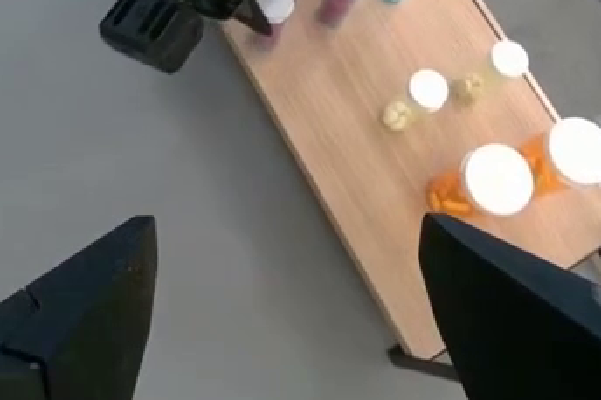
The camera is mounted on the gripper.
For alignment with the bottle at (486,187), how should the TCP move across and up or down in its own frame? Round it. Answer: 14 centimeters right, 9 centimeters down
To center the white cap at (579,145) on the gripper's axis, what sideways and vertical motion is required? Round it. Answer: 20 centimeters right, 7 centimeters down
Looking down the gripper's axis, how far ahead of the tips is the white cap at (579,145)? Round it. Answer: 25 centimeters
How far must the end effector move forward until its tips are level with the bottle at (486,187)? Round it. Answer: 22 centimeters
